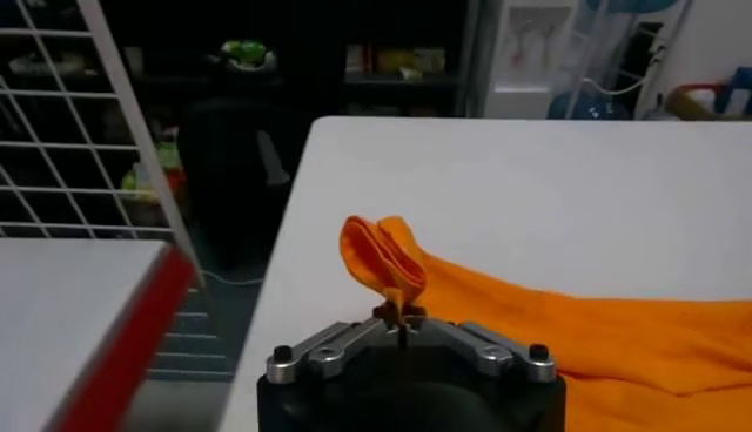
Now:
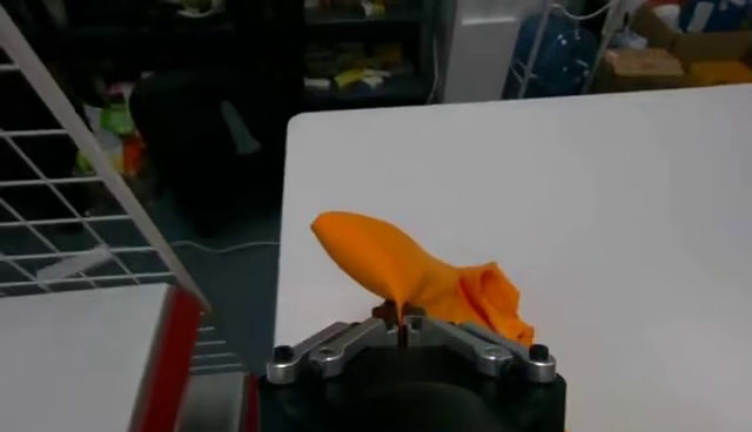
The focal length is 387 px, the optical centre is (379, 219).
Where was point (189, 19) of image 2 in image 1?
[243, 73]
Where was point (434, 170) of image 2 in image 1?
[452, 168]
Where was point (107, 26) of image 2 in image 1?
[173, 75]
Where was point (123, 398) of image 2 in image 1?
[86, 338]
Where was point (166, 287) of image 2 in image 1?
[161, 244]
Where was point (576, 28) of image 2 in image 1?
[608, 102]
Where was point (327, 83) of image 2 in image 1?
hidden
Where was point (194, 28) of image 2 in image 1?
[247, 80]
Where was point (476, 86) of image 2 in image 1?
hidden
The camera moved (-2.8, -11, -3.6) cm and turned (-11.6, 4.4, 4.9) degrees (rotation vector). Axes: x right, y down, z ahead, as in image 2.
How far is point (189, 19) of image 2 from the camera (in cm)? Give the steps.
Same point in image 1: (243, 73)
Lens distortion: small
With the camera's turn undone = (243, 73) rotated by (11.6, -4.4, -4.9) degrees = (175, -16)
Shift in y = -16 − 19 = -35 px
Pixels from centre = -16 − 219 = -235 px
Depth = (focal length × move down − pixels from centre × move ahead) / shift = (387 × (-11) − (-235) × (-3.6)) / (-35) = (-4257 − 846) / (-35) = -5103 / (-35) = 145.8 cm
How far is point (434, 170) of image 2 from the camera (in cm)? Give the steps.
Same point in image 1: (452, 168)
Lens distortion: small
With the camera's turn undone = (452, 168) rotated by (11.6, -4.4, -4.9) degrees = (416, 81)
Shift in y = 81 − 170 = -89 px
Pixels from centre = 81 − 219 = -138 px
Depth = (focal length × move down − pixels from centre × move ahead) / shift = (387 × (-11) − (-138) × (-3.6)) / (-89) = (-4257 − 496.8) / (-89) = -4753.8 / (-89) = 53.4 cm
